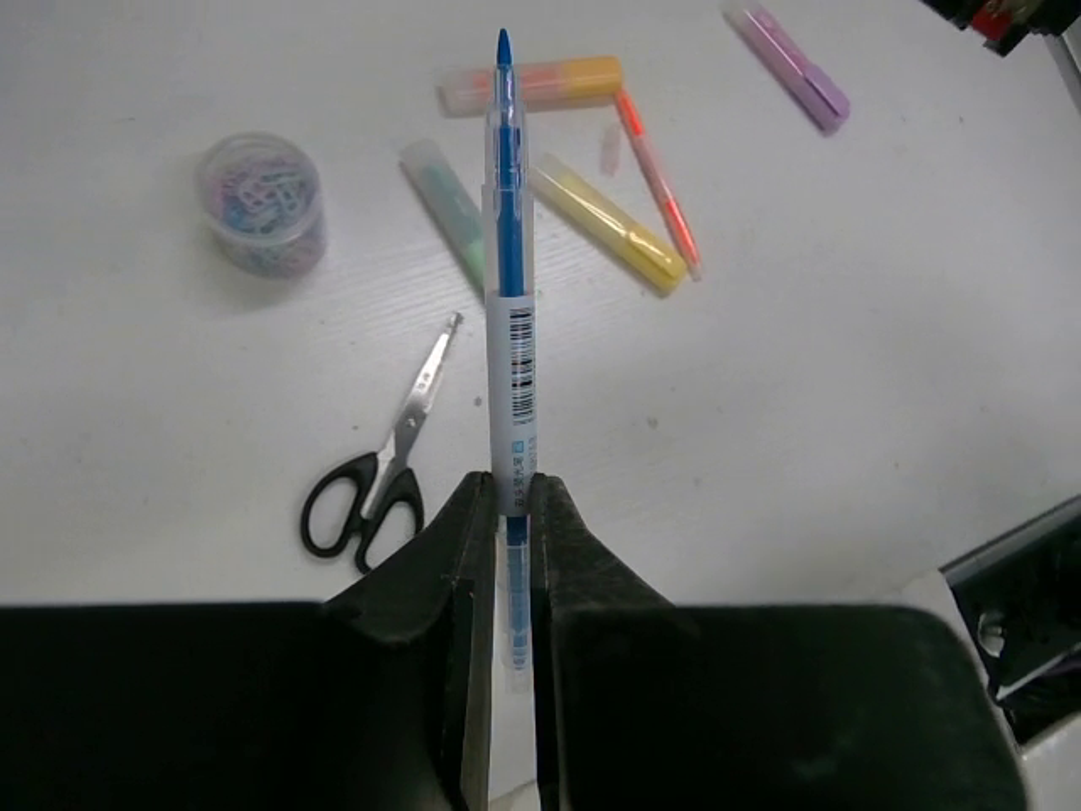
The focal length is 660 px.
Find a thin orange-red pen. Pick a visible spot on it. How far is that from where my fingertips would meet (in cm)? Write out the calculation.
Where the fingertips would meet: at (519, 487), depth: about 14.9 cm
Thin orange-red pen: at (647, 156), depth: about 43.7 cm
Forward = object depth - fingertip depth = 43.7 - 14.9 = 28.8 cm
Right of the fingertips: about 7.4 cm
Down from the fingertips: about -18.8 cm
Total distance = sqrt(forward^2 + right^2 + down^2) = sqrt(28.8^2 + 7.4^2 + (-18.8)^2) = 35.2 cm
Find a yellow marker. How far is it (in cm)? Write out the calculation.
Location: (553, 178)
Edges: (534, 166), (681, 280)
Apparent size = sqrt((681 - 534)^2 + (280 - 166)^2) = 186 px
Real size: about 11.7 cm
Depth = focal length * real size / apparent size = 660 * 11.7 / 186 = 41.5 cm
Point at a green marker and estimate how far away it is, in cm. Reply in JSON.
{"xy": [445, 195], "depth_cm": 39.7}
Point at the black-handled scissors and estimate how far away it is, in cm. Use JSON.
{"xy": [384, 482], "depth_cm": 36.3}
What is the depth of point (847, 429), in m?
0.442
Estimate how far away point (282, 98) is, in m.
0.390
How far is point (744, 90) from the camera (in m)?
0.470
